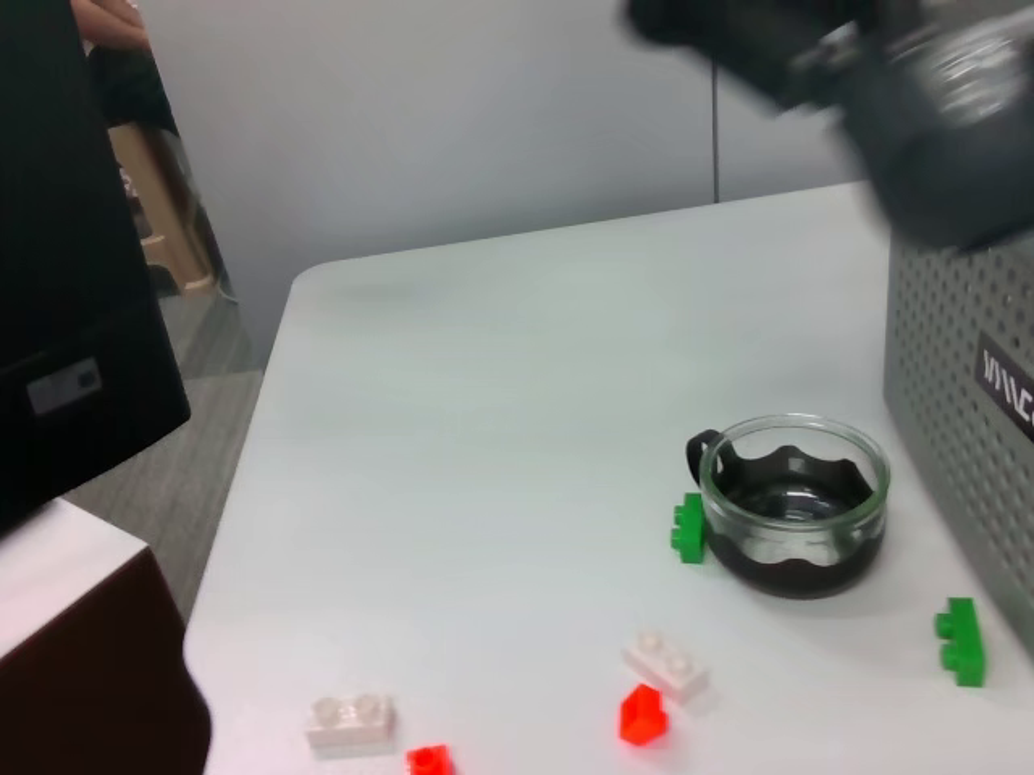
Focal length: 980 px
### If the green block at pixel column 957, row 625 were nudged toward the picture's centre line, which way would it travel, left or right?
Left.

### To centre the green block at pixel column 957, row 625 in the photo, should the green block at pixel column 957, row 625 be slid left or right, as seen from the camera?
Left.

